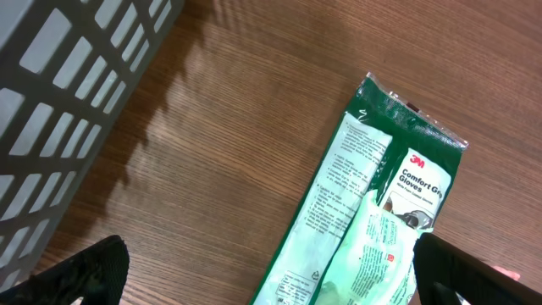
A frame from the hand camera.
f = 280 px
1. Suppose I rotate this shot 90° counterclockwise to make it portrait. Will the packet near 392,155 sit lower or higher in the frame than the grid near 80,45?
higher
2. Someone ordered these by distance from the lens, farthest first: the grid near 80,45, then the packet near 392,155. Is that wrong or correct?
wrong
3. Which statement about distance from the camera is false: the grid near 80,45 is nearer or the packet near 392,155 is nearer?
the packet is nearer
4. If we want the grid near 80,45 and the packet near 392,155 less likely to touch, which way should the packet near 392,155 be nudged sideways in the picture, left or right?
right
